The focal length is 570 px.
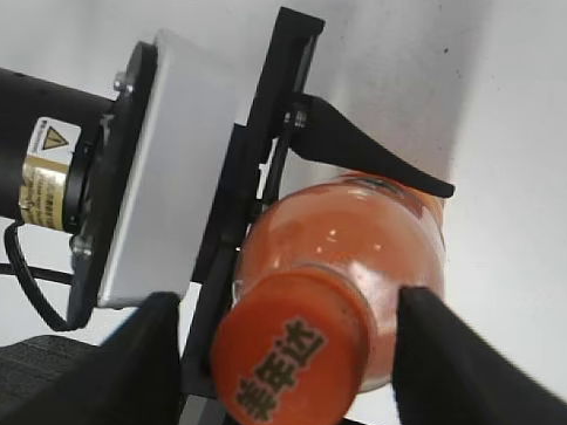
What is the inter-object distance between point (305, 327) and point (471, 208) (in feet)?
0.810

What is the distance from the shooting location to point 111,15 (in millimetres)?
360

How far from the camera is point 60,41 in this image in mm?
372

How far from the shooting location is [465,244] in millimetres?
334

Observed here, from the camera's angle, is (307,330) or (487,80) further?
(487,80)

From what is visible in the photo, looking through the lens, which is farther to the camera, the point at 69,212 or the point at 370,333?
the point at 69,212

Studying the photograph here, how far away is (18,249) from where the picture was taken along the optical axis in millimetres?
280

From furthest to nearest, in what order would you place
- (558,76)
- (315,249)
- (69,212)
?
(558,76), (69,212), (315,249)

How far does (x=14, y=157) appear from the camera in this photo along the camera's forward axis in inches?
8.03

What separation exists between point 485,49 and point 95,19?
0.235 metres

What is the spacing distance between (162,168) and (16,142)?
0.086 meters

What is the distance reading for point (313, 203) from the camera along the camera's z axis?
157mm

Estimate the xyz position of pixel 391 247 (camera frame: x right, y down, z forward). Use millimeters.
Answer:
(27, 9, 144)

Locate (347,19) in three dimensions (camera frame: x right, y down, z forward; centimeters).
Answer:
(3.6, -11.0, 32.7)

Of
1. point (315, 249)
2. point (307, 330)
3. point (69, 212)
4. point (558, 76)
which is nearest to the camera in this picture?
point (307, 330)

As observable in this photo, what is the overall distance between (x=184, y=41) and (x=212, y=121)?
22 millimetres

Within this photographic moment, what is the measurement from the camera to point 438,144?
328 mm

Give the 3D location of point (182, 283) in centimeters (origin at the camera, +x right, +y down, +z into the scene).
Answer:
(-2.7, 1.9, 15.6)

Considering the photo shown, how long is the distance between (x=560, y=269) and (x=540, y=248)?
16 millimetres

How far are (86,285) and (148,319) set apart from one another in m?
0.057

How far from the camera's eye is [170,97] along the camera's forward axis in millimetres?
143

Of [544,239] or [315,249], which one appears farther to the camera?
[544,239]

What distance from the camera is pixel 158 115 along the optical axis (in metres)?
0.143
